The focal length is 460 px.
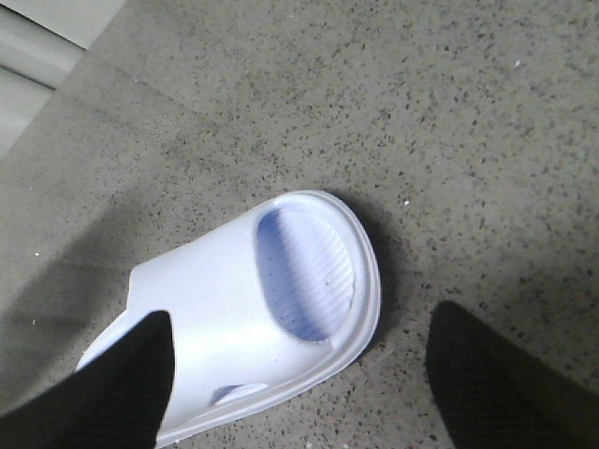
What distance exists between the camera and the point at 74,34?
0.535 metres

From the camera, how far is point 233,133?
1.051ft

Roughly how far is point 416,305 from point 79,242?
33.8cm

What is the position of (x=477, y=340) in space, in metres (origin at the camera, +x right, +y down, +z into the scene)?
(0.035, 0.025, 0.092)

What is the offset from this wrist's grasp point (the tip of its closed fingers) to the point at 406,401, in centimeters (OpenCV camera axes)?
(4.2, 4.6, 7.4)

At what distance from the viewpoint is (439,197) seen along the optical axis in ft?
0.680

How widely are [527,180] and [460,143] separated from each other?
35 mm

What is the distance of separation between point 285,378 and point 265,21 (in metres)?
0.252

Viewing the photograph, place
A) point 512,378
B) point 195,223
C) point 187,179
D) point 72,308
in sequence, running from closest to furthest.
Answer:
1. point 512,378
2. point 195,223
3. point 187,179
4. point 72,308

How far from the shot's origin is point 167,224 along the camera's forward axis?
341 mm

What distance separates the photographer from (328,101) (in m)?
0.270

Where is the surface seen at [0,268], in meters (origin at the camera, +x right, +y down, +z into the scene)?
(-0.345, 0.062, 0.526)

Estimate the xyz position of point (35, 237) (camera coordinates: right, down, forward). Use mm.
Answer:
(-284, 24, 490)

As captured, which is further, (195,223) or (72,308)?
(72,308)

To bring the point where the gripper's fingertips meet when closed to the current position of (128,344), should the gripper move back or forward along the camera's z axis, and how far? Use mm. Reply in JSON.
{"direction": "back", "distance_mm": 24}

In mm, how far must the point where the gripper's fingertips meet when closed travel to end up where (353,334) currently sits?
79

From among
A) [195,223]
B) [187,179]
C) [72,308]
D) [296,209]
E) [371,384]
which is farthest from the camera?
[72,308]

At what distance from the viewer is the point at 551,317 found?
166 millimetres

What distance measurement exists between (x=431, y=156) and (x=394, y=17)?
0.093 metres

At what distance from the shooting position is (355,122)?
25.3 cm

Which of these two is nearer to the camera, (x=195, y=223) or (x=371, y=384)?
(x=371, y=384)

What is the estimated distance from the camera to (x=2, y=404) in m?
0.427

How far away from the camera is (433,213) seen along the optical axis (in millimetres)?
207

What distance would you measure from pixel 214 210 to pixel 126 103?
20.2cm

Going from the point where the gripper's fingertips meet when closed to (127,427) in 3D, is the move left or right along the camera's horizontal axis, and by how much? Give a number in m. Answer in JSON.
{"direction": "left", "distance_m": 0.033}

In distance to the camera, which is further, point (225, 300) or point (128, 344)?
point (225, 300)

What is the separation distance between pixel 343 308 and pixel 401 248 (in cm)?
4.0
